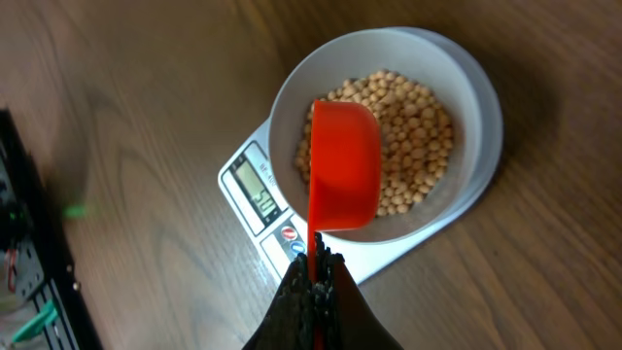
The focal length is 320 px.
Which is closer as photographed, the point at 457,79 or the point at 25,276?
the point at 457,79

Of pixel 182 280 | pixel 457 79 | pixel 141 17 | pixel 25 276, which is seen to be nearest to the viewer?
pixel 457 79

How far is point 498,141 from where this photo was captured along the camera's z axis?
7.74 inches

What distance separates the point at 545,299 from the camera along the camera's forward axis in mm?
206

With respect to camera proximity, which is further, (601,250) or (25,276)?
(25,276)

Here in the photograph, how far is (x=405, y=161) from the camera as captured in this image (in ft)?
0.64

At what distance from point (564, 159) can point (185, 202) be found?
32.9 cm

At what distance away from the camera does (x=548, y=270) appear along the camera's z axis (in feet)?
0.68

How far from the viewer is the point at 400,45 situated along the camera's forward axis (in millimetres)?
176

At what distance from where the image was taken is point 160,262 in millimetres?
347

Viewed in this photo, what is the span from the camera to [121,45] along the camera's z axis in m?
0.39

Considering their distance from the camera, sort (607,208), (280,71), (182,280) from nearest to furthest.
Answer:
1. (607,208)
2. (280,71)
3. (182,280)

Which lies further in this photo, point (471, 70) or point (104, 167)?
point (104, 167)

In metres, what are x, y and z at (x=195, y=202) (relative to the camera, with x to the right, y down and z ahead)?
(-0.117, 0.031, 0.330)

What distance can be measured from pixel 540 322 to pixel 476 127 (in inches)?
5.98

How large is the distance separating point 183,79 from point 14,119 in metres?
0.35

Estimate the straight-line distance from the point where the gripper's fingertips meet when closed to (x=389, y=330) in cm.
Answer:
18.6

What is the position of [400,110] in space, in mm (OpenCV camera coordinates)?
(59, -40, 199)

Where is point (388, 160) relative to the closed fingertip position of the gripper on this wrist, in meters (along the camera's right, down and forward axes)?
(0.051, -0.043, 0.105)

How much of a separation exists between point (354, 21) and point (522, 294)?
243mm

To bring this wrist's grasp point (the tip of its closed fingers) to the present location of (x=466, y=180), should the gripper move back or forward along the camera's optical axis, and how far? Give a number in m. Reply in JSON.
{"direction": "forward", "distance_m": 0.057}

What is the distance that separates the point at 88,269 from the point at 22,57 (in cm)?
35.2

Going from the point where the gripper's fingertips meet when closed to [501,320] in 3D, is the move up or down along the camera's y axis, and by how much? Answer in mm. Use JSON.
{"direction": "down", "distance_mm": 67}

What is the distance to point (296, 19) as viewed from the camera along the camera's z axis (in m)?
0.29

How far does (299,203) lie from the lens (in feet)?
0.64

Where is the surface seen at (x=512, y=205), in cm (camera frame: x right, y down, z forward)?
(14.1, 2.2, 21.6)

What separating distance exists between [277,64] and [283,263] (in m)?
0.18
